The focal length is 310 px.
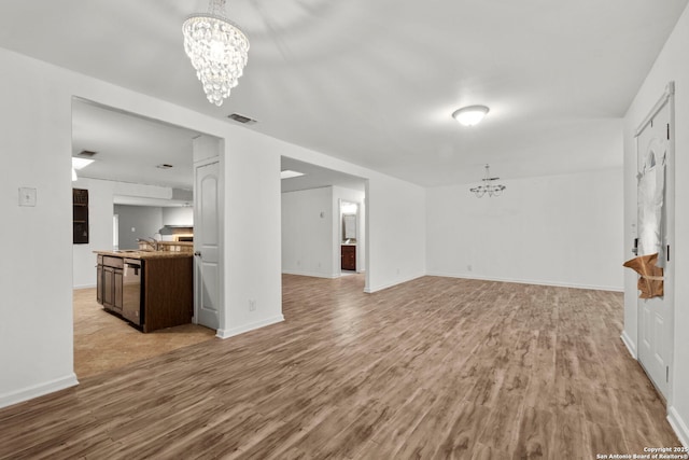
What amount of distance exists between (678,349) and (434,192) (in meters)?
7.00

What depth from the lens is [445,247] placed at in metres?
8.39

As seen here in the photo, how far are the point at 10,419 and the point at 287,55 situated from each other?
304cm

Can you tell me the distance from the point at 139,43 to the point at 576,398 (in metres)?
3.97

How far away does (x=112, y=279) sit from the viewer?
4418 millimetres

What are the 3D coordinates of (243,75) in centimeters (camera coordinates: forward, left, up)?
(253, 83, 127)

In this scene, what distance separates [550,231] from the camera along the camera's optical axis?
6.95 m

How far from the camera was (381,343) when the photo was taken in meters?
3.36

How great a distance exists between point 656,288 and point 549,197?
17.8ft

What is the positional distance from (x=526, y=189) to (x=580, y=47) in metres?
5.68

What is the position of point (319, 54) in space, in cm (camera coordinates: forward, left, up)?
(223, 18, 127)

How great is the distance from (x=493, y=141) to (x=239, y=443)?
4580 millimetres

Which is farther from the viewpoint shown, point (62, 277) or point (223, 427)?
point (62, 277)

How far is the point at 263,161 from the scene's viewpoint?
3.98 m

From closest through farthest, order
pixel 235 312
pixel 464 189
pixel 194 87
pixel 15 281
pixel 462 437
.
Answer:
1. pixel 462 437
2. pixel 15 281
3. pixel 194 87
4. pixel 235 312
5. pixel 464 189

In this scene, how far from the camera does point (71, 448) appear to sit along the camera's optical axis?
1707 mm

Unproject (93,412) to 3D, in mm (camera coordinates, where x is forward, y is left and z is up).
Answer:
(2061, 1681, -1217)

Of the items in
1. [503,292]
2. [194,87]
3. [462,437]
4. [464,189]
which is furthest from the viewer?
[464,189]

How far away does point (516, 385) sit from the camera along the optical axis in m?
2.43

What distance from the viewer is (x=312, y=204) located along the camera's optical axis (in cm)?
843

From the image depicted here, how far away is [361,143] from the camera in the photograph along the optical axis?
448cm

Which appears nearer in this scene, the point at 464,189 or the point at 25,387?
the point at 25,387

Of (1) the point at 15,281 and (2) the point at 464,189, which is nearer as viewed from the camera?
(1) the point at 15,281
